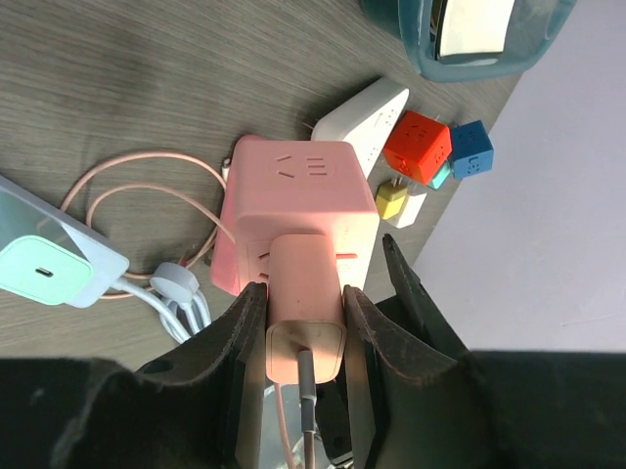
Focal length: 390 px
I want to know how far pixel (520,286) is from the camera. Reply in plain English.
It's roughly 76.9 cm from the lens.
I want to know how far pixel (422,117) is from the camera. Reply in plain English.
It's roughly 46.5 cm from the lens.
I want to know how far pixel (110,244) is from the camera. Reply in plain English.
It's roughly 24.5 cm from the lens.
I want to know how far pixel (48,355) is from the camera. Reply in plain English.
It's roughly 28.3 cm from the lens.
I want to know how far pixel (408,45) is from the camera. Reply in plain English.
It's roughly 27.5 cm from the lens.
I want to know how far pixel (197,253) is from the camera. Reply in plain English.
It's roughly 34.2 cm from the lens.
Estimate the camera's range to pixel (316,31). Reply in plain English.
Estimated at 30.7 cm.
